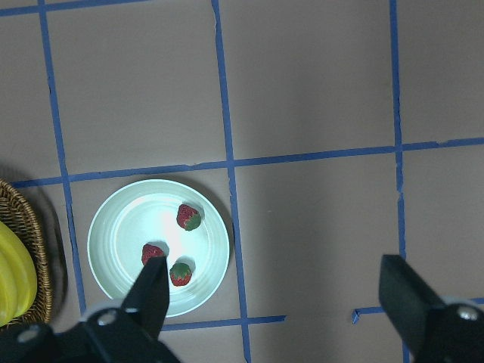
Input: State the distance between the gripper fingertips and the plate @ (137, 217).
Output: 38.8 centimeters
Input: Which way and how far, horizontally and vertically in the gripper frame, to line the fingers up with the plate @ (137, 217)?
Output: left 17.8 centimeters, down 8.6 centimeters
